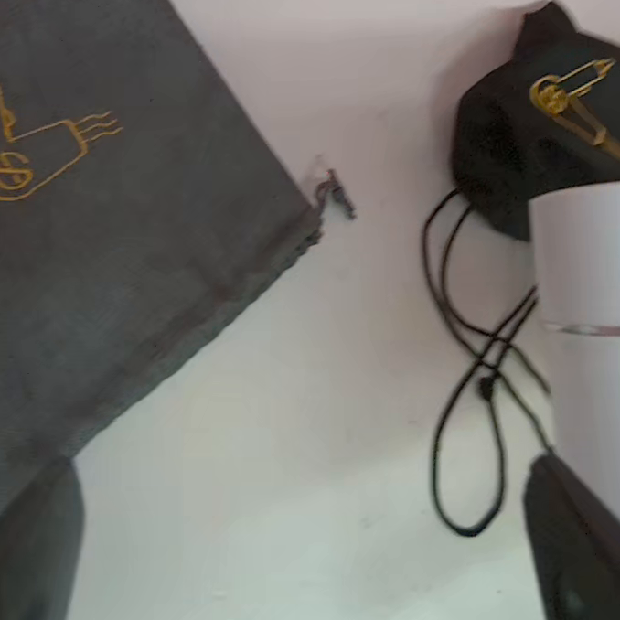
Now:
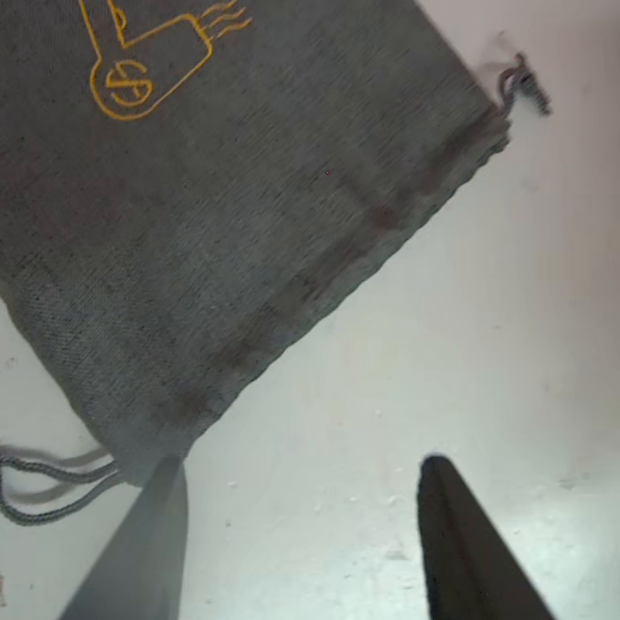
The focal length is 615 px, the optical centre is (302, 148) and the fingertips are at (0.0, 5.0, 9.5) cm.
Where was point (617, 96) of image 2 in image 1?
[404, 209]
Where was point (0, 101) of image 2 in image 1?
out of view
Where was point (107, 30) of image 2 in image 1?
out of view
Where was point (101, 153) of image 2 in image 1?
out of view
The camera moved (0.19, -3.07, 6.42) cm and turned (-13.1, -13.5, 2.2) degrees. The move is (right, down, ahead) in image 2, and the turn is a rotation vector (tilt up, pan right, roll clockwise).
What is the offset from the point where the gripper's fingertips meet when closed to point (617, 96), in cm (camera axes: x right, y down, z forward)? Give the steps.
Match in image 1: (404, 209)
Lens distortion: small
Without the rotation = (404, 209) rotated by (13.1, 13.5, -2.2) degrees = (563, 59)
Parallax in x = 563 − 617 = -54 px
Pixels from centre = 563 − 302 = 261 px
Depth = (focal length × move right − pixels from centre × move ahead) / parallax = (615 × 0.19 − 261 × 6.42) / (-54) = (116.85 − 1675.62) / (-54) = -1558.77 / (-54) = 28.9 cm
Right of the camera = (x − centre x) × depth / focal length = (617 − 302) × 28.9 / 615 = 14.8 cm
Down from the camera = (y − centre y) × depth / focal length = (96 − 148) × 28.9 / 615 = -2.4 cm
Offset = (right, down, depth) − fingertips = (14.8, -2.4, 28.9) − (0.0, 5.0, 9.5) = (14.8, -7.4, 19.4) cm
Between the fingers? no
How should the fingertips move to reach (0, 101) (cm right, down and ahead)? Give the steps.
Match in image 1: out of view, so can't triangulate
Depth by eye ≈ 23.0 cm
Right of the camera ≈ -11.3 cm
Down from the camera ≈ -1.6 cm
Offset = (right, down, depth) − fingertips = (-11.3, -1.6, 23.0) − (0.0, 5.0, 9.5) = (-11.3, -6.6, 13.5) cm
Between the fingers? no
